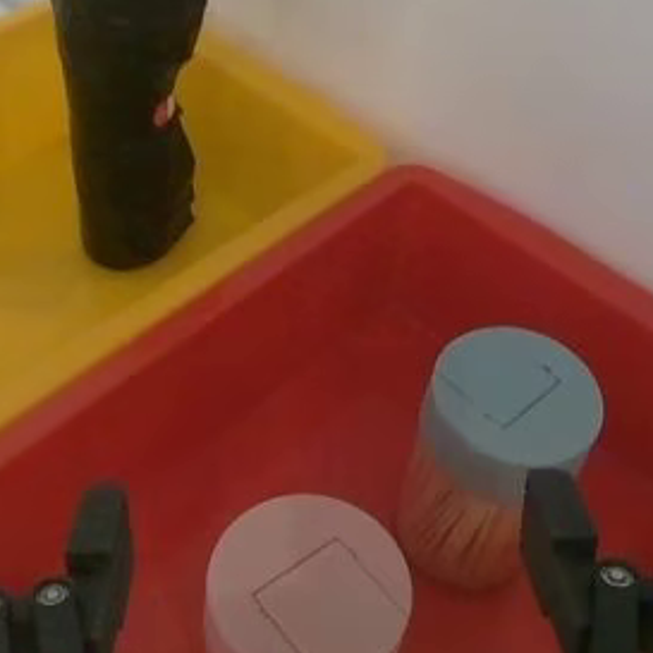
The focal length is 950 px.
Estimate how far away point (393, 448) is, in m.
0.35
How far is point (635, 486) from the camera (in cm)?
34.4
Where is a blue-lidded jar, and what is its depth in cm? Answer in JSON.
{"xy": [503, 455], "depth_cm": 25.5}
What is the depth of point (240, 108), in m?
0.39
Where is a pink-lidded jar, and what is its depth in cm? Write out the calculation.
Pixel: (307, 615)
Edge pixels: (205, 607), (412, 586)
Size in the image = √((412 - 205)² + (607 - 586)²) = 208 px
Real size ≈ 4.9 cm
Distance = focal length × real size / size in the image = 950 × 4.9 / 208 = 22.4 cm
